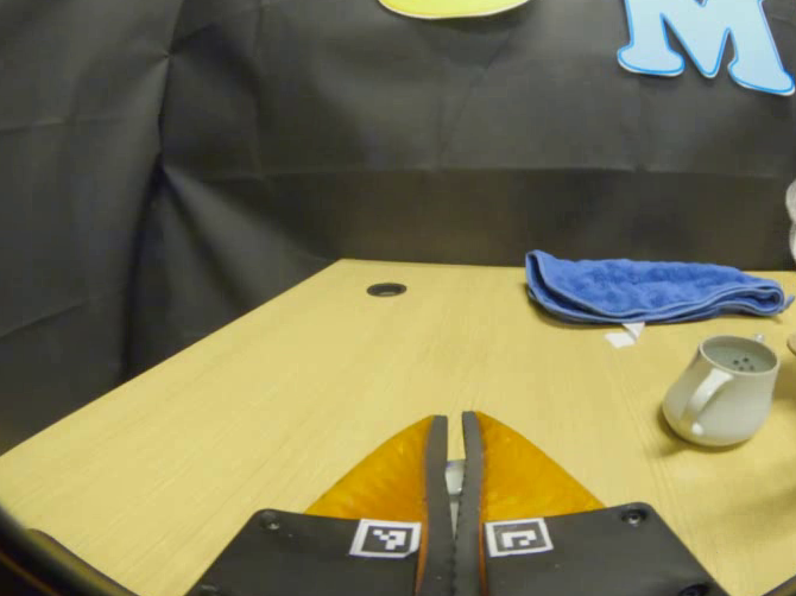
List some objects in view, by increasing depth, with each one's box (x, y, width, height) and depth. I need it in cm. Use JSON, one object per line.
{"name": "white ceramic mug", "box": [663, 335, 116, 111], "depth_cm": 17.6}
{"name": "blue towel", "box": [526, 251, 266, 73], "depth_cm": 45.1}

